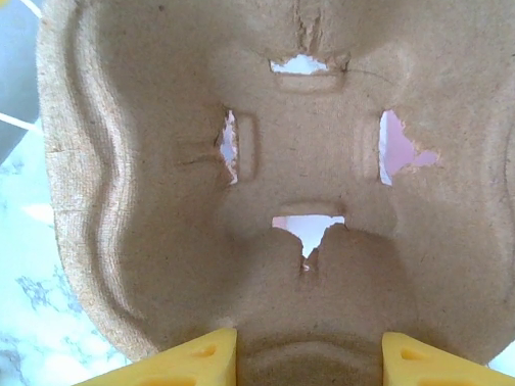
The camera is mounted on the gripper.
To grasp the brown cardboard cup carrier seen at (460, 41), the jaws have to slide right.
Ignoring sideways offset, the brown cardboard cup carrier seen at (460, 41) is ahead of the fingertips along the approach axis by 23 mm.
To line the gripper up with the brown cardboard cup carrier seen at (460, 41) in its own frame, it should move 32 mm right and 65 mm up.
